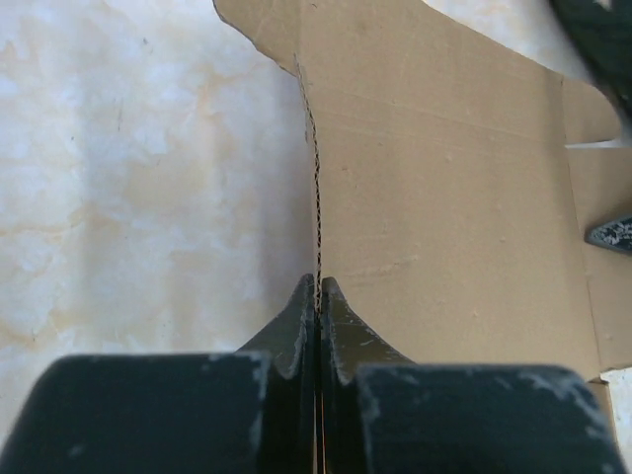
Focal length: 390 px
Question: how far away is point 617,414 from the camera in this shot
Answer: Looks like 38.0 cm.

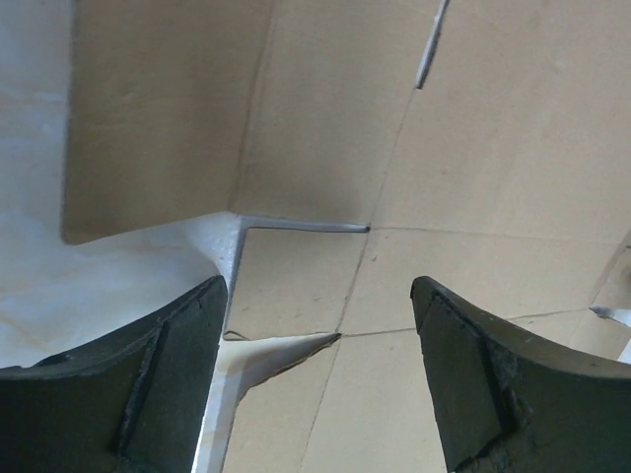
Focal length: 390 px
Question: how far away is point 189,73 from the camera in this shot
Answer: Looks like 11.5 cm.

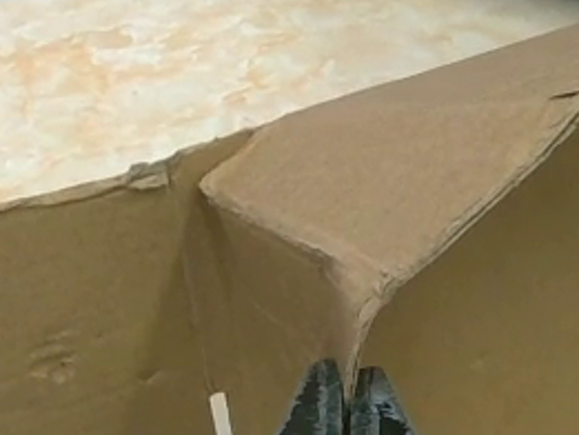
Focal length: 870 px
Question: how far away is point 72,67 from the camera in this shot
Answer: Looks like 52.8 cm.

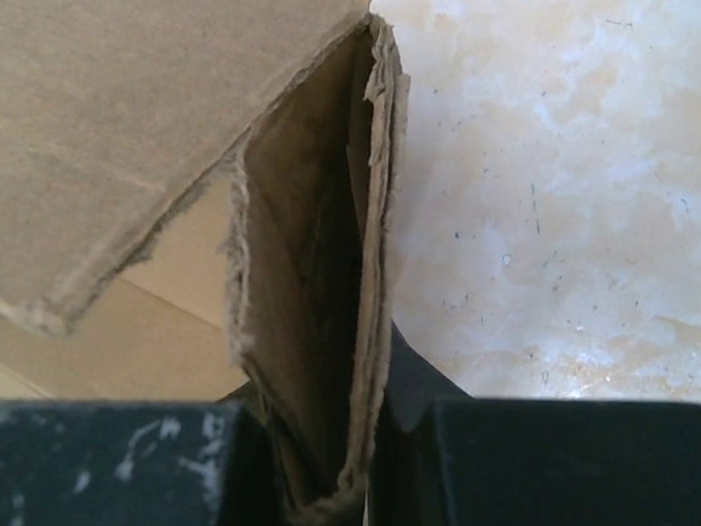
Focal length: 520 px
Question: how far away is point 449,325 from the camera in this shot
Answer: Looks like 24.9 cm.

